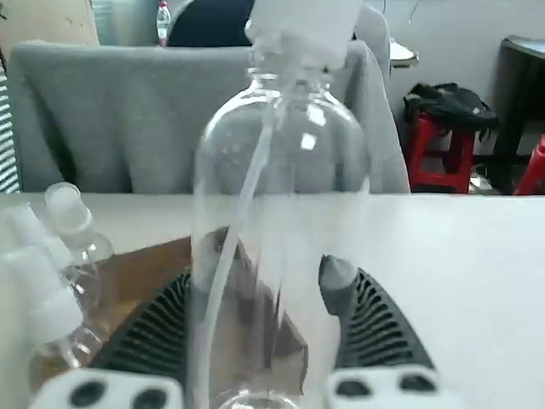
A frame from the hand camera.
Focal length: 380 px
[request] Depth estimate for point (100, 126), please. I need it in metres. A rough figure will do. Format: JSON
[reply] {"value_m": 0.49}
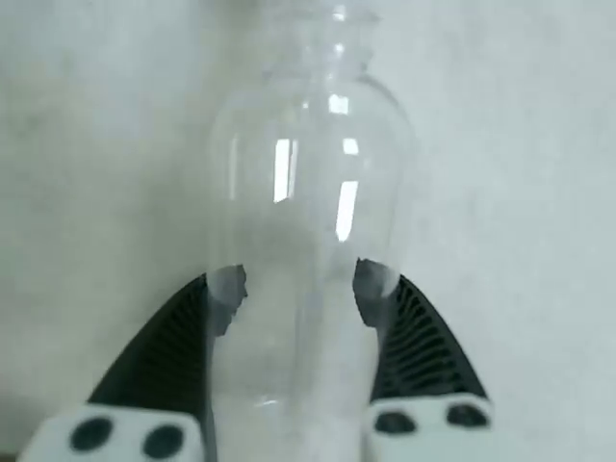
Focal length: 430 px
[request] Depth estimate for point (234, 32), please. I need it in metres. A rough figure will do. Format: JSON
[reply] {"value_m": 0.11}
